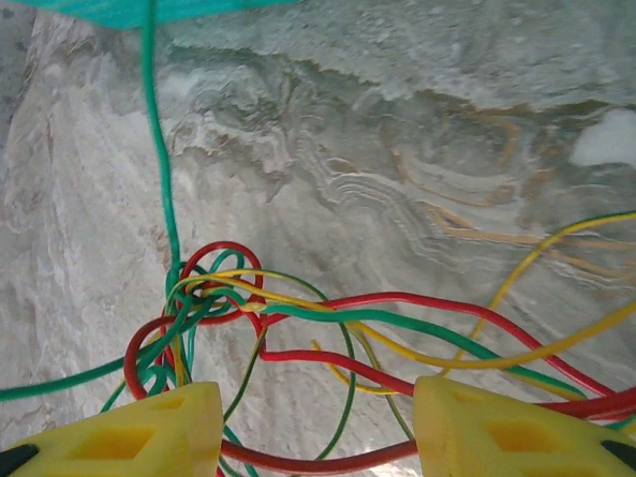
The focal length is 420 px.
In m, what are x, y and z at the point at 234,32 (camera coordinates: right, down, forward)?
(-0.046, -0.114, 0.231)

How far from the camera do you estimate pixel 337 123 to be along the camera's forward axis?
181 millimetres

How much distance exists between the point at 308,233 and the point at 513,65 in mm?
98

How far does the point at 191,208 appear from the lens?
9.17 inches

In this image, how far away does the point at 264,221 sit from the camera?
0.198 meters

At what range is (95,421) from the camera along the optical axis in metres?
0.072

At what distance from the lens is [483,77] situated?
0.479ft

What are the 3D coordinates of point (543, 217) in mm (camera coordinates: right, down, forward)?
(69, -7, 129)

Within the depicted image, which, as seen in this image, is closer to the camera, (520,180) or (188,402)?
(188,402)

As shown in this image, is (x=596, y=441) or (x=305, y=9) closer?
(x=596, y=441)

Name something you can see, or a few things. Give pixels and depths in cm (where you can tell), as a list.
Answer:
- knot (210,295): 17.4 cm
- red strand (323,466)

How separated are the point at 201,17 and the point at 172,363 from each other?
0.670 ft

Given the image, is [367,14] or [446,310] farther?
[367,14]

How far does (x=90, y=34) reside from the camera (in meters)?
0.344

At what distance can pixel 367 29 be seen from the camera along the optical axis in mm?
178

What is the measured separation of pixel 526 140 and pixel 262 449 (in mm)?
161

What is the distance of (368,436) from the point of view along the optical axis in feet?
0.502

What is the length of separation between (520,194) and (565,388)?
2.33 inches
